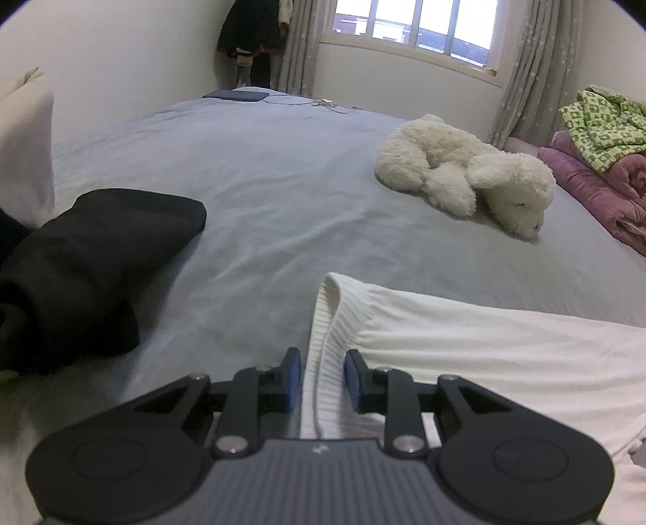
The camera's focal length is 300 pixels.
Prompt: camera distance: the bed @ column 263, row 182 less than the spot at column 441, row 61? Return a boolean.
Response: True

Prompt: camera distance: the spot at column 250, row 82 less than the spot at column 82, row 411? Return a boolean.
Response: False

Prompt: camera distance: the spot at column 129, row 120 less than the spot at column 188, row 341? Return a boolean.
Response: False

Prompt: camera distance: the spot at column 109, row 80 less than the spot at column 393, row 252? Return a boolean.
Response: False

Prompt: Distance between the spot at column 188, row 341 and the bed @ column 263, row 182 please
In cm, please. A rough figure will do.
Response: 24 cm.

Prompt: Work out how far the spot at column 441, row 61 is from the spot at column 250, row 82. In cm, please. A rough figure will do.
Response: 149 cm.

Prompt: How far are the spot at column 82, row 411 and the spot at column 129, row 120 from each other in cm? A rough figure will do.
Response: 84 cm.

